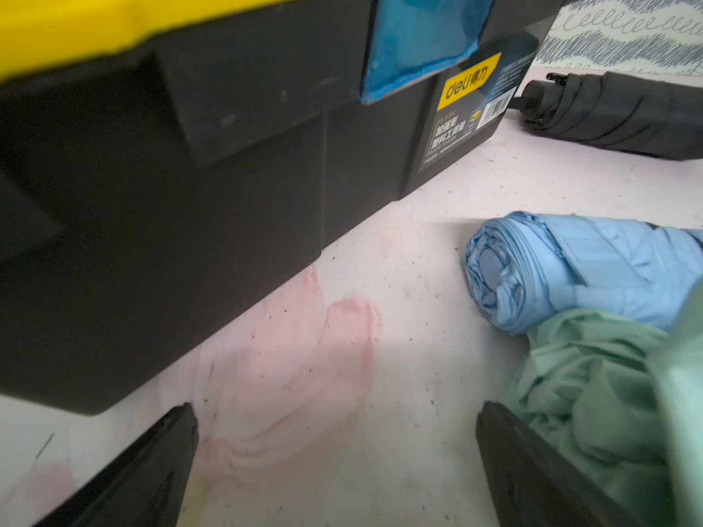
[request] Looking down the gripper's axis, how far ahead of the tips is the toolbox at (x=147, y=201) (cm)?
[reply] Roughly 0.9 cm
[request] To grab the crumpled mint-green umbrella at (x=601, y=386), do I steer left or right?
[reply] Right
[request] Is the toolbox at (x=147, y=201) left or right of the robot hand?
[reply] Left
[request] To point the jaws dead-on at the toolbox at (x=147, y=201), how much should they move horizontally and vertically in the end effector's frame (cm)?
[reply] Left: 4.6 cm, then up: 6.5 cm
